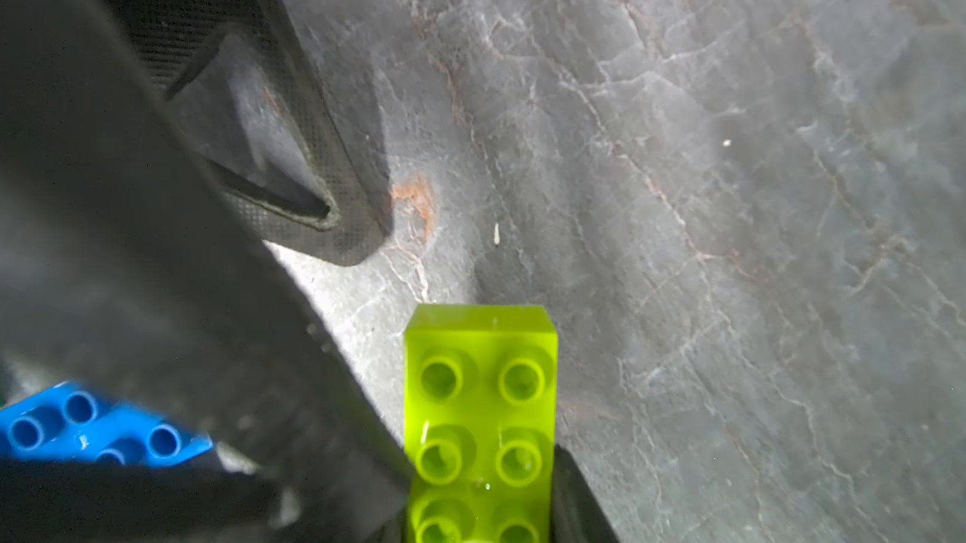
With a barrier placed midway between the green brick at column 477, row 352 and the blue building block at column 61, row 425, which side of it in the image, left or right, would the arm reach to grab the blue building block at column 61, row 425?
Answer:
left
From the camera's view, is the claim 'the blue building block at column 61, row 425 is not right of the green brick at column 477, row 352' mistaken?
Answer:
no
